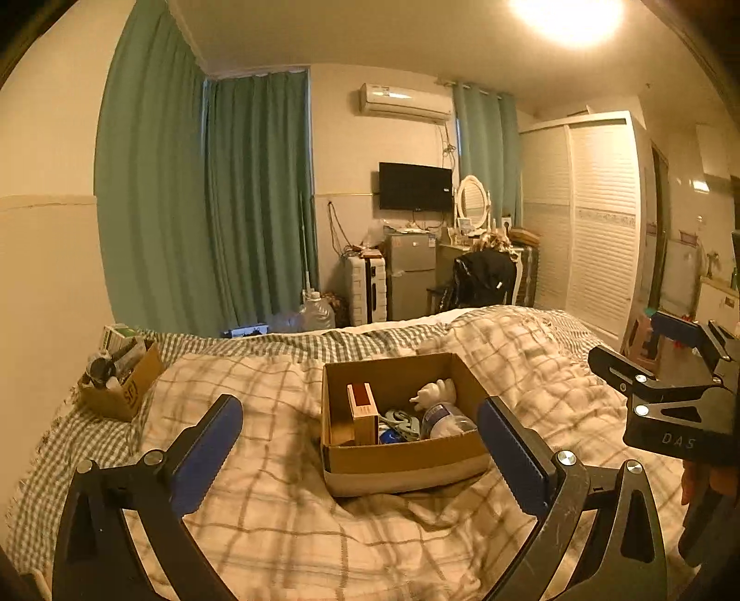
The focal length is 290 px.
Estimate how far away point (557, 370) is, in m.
0.431
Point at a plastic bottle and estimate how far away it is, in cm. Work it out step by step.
Location: (317, 314)
Edge pixels: (300, 312), (331, 308)
Apparent size = √((331 − 300)² + (312 − 308)²) = 31 px
Actual size ≈ 21.9 cm
Distance = focal length × actual size ÷ apparent size = 290 × 21.9 ÷ 31 = 204.9 cm
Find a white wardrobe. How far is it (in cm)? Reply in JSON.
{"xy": [584, 259], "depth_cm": 198.5}
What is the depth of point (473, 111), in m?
2.216
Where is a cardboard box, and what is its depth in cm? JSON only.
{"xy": [422, 464], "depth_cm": 28.2}
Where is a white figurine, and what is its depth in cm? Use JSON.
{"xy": [440, 391], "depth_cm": 43.3}
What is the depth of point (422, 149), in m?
2.316
